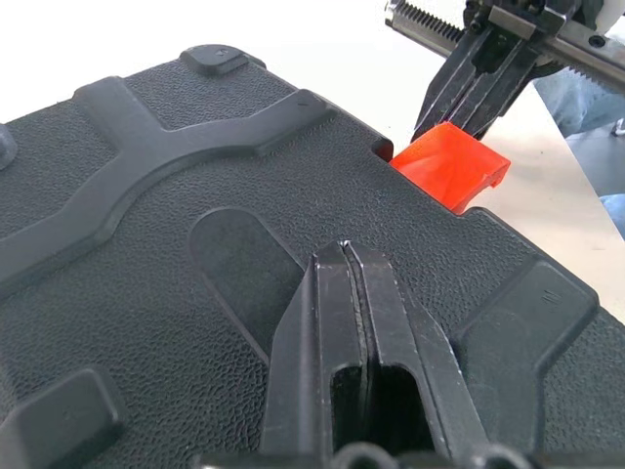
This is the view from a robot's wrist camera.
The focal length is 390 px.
Operator: Which one is more distant from the lens: pixel column 133, row 296 or pixel column 547, row 72? Use a full sentence.
Robot: Between pixel column 547, row 72 and pixel column 133, row 296, the one that lies farther from the camera is pixel column 547, row 72.
Operator: Which one is more distant from the lens: pixel column 376, row 253 or pixel column 55, row 175? Use a full sentence.
Robot: Between pixel column 55, row 175 and pixel column 376, row 253, the one that lies farther from the camera is pixel column 55, row 175.
Operator: Which one is more distant from the lens: pixel column 146, row 239 or pixel column 374, row 149? Use a full sentence.
Robot: Between pixel column 374, row 149 and pixel column 146, row 239, the one that lies farther from the camera is pixel column 374, row 149.
Operator: More than 20 cm between the camera and pixel column 103, row 191? Yes or no?
Robot: No.
Operator: Let me check the distance from pixel column 547, row 72 to pixel column 374, row 149. Use a full sentence.
Robot: Between pixel column 547, row 72 and pixel column 374, row 149, the distance is 9 cm.
